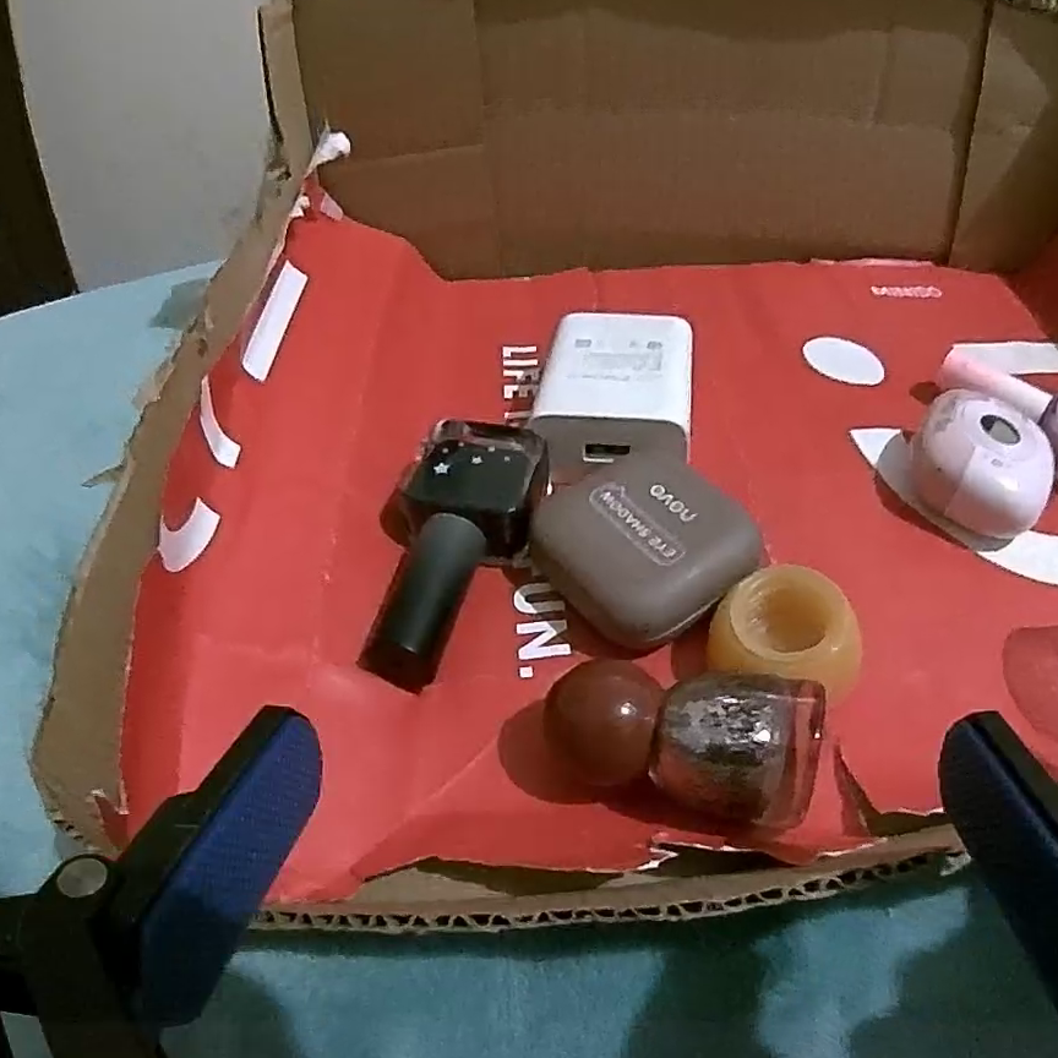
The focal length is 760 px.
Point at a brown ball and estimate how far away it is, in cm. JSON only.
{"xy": [601, 716], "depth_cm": 14.0}
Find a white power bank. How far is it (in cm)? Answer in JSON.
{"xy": [615, 391], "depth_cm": 20.9}
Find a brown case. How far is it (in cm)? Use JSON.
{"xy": [642, 545], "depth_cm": 17.6}
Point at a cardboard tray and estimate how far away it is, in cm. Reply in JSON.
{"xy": [805, 109], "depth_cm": 27.3}
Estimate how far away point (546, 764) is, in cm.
15.5
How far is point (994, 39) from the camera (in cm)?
25.0
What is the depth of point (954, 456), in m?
0.20
